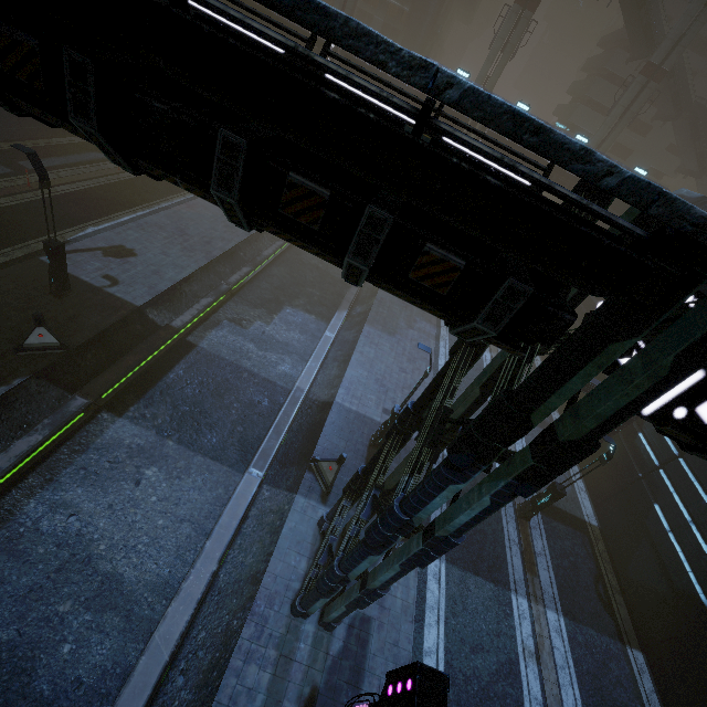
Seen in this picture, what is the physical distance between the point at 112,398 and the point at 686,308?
54.1 ft

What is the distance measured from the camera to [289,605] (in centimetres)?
1027

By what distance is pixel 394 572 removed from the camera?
7.36m

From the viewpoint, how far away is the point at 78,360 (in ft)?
45.0

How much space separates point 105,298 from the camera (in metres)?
15.8

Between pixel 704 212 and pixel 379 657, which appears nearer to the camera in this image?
pixel 704 212

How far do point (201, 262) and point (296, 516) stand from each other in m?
15.5

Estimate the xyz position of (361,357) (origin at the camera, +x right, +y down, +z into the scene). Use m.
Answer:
(0.47, 0.22, 20.08)

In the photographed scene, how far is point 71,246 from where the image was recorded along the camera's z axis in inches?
683

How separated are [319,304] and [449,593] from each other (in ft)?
58.2

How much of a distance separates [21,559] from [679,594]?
71.7ft

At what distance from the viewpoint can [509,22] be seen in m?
34.2

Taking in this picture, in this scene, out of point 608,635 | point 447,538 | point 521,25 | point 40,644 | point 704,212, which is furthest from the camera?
point 521,25

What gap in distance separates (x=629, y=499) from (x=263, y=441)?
1744cm

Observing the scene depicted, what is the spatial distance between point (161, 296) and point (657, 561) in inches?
990

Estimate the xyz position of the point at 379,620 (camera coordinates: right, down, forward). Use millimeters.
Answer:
(801, 8231, 10906)

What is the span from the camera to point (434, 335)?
25.3 m

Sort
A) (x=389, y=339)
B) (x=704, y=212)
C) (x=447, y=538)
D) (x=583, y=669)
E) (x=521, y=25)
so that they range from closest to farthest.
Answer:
(x=704, y=212) < (x=447, y=538) < (x=583, y=669) < (x=389, y=339) < (x=521, y=25)

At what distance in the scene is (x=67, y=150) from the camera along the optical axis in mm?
23812

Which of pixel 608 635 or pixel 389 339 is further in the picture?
pixel 389 339

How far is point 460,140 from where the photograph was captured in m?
2.48

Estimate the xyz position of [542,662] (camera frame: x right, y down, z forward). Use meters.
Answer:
(6.37, 10.39, 11.89)

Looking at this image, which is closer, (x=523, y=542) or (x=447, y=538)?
(x=447, y=538)
